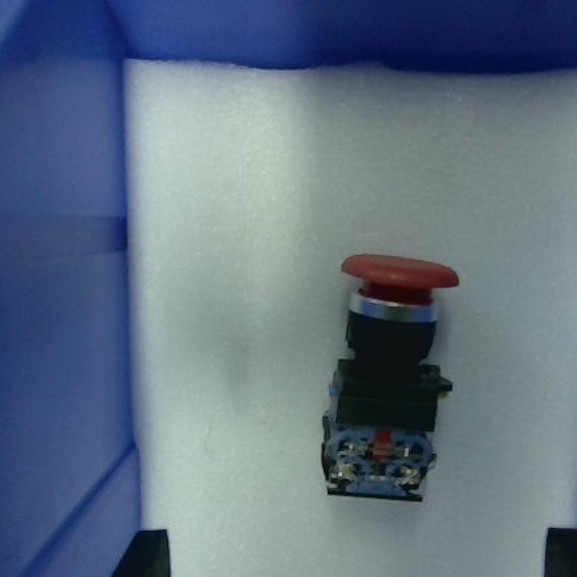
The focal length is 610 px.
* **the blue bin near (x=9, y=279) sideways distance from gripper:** Left: 0.08 m.
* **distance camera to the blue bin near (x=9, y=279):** 0.14 m.
